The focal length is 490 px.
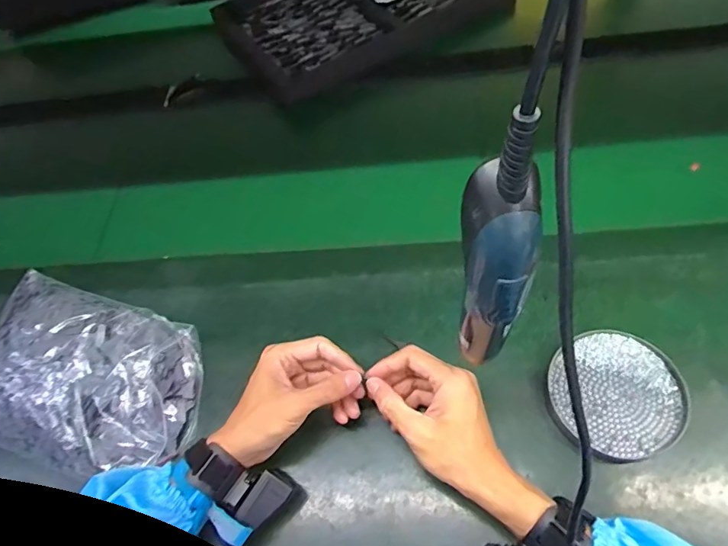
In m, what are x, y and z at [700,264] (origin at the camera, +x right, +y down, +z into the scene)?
(0.344, -0.008, 0.515)

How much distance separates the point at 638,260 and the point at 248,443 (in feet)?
1.403

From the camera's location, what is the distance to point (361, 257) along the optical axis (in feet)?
1.795

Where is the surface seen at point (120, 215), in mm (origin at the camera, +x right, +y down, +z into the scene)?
(-295, -70, 590)

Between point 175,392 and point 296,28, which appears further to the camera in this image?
point 296,28

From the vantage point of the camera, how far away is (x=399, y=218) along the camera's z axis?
55.9 centimetres

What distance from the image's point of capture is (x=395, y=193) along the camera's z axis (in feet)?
1.834

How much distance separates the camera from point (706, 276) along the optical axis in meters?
0.506

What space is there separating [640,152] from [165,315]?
578 mm

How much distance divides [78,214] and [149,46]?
41.4 cm

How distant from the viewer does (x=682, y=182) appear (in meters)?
0.583

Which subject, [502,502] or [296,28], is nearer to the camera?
[502,502]

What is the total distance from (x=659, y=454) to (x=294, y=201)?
1.469 ft

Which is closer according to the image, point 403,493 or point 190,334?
point 403,493

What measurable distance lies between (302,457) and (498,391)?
0.187 metres

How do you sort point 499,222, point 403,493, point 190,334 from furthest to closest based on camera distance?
point 190,334 > point 403,493 > point 499,222

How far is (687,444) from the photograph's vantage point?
42.2 cm

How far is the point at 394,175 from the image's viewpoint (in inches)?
22.10

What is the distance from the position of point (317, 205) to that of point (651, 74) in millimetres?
517

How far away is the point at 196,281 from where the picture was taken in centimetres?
51.2

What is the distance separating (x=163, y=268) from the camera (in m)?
0.519

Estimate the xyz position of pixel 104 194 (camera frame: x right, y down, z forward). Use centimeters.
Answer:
(-31.9, -9.6, 59.7)

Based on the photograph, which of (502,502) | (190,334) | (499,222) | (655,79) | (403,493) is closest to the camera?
(499,222)
